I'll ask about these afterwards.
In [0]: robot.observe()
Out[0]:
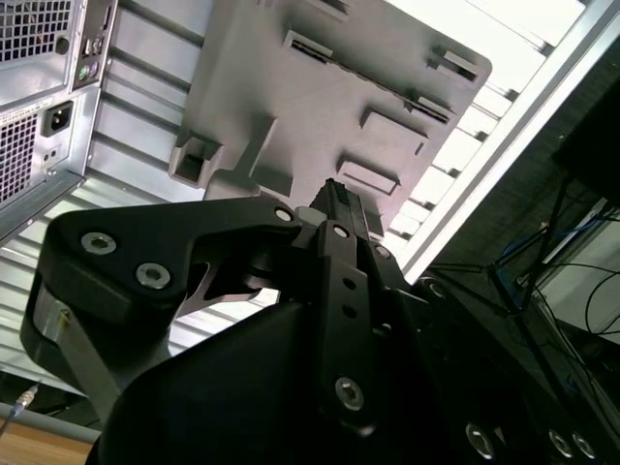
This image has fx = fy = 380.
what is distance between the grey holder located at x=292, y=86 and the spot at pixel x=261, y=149 0.080 m
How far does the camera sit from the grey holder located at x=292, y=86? 0.316 m
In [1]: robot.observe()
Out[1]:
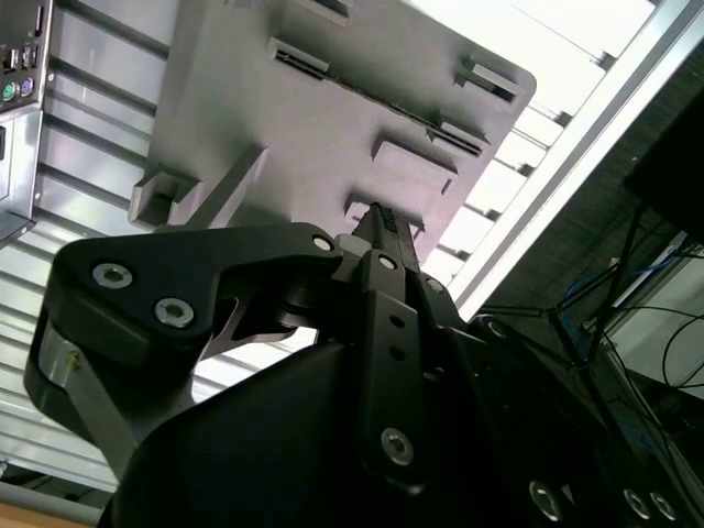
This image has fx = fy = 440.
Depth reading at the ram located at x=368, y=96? 0.270 m
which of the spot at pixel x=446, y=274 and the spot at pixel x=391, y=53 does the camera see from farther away the spot at pixel x=446, y=274
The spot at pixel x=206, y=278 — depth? 0.086 m
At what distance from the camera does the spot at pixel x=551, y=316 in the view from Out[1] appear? 1.238 m
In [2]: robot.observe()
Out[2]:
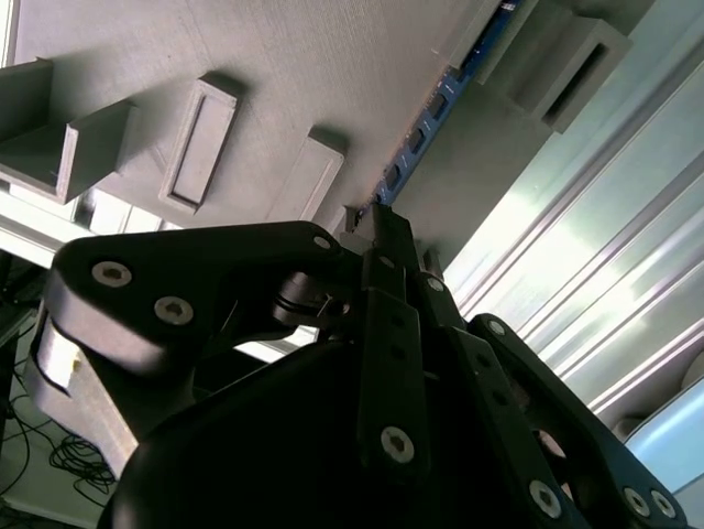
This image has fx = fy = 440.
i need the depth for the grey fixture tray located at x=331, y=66 0.170 m
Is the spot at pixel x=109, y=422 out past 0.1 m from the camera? nope
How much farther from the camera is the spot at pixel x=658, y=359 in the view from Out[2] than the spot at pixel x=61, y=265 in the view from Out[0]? 0.180 m
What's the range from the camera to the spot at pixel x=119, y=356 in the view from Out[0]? 0.069 m
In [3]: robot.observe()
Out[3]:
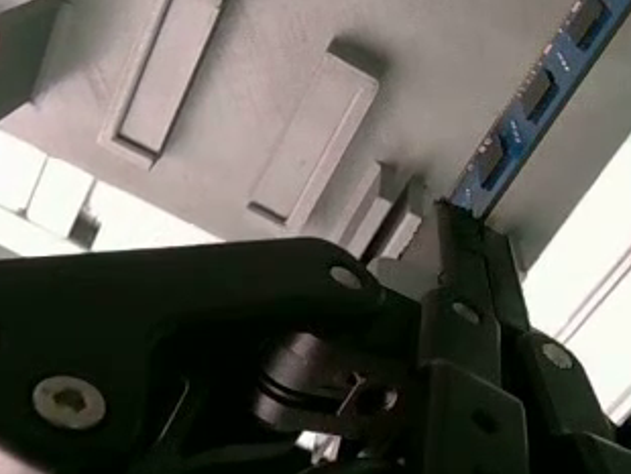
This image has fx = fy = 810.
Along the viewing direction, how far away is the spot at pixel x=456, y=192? 0.173 m
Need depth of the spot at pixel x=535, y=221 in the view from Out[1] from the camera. 0.324 m
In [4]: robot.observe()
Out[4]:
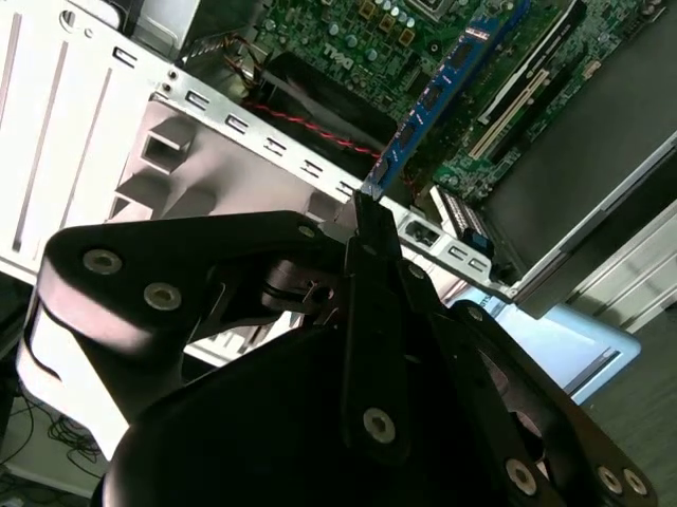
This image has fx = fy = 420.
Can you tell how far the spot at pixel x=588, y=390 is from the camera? 0.502 m
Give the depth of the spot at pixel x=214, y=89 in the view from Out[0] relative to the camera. 0.321 m
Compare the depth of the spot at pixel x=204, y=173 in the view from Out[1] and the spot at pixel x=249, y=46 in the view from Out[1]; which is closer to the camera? the spot at pixel x=249, y=46 in the view from Out[1]
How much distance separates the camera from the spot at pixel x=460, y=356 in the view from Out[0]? 0.087 m
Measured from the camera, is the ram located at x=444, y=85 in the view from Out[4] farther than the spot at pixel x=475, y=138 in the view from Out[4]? nope
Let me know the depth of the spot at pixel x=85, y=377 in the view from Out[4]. 0.071 m
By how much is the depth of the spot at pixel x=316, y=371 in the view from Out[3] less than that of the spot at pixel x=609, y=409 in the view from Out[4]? 1.651 m
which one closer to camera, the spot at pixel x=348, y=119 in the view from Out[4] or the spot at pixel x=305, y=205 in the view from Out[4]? the spot at pixel x=348, y=119 in the view from Out[4]
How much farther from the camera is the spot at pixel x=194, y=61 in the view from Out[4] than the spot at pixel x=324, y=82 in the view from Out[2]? 0.063 m
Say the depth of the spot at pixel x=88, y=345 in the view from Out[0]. 0.069 m
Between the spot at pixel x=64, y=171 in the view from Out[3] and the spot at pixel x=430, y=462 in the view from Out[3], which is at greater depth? the spot at pixel x=64, y=171 in the view from Out[3]
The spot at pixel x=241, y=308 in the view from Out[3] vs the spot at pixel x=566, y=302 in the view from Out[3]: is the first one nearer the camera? yep
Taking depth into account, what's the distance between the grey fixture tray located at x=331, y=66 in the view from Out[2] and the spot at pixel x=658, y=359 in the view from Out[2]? 0.243 m
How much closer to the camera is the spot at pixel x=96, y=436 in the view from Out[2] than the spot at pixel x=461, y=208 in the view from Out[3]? 0.089 m
